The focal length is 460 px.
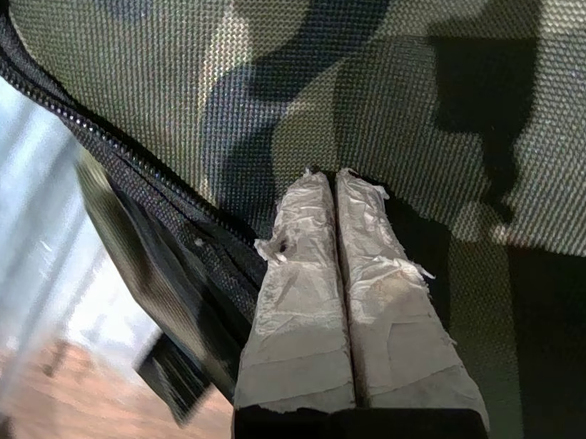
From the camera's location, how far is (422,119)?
129 mm

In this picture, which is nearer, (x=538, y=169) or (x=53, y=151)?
(x=538, y=169)

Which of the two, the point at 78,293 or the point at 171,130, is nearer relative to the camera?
the point at 171,130

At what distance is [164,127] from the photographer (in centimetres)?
14.7

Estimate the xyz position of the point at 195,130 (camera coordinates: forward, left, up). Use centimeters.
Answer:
(14.4, 3.1, 2.8)

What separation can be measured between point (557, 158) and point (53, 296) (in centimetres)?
32.9

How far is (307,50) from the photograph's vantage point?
0.128 metres

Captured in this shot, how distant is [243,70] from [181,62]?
0.063 feet

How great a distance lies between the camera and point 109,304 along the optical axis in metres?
0.330

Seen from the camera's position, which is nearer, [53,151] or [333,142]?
[333,142]

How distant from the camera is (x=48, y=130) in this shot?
267mm

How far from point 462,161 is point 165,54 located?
92mm

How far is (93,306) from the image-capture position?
1.092ft

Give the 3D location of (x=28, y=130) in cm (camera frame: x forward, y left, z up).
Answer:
(26.4, 15.5, 5.2)

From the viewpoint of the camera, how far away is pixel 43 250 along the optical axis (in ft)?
0.999

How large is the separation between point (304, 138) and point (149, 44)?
0.054m

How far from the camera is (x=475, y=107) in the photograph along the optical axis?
12.4cm

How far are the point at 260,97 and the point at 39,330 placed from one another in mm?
312

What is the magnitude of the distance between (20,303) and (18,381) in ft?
0.328

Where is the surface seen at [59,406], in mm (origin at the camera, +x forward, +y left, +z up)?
(393, 203, -163)

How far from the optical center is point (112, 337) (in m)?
0.346
